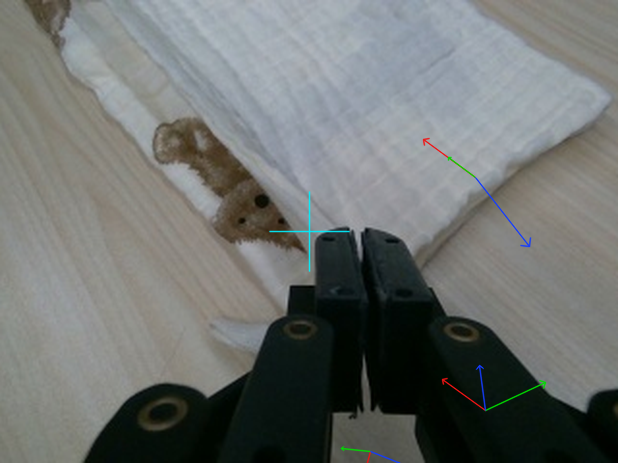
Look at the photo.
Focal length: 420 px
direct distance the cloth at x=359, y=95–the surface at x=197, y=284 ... 9.7 cm
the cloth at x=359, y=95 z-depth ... 16.9 cm
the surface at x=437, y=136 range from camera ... 15.9 cm
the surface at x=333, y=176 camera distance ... 14.9 cm
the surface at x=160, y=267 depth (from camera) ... 14.4 cm
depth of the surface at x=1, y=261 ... 15.0 cm
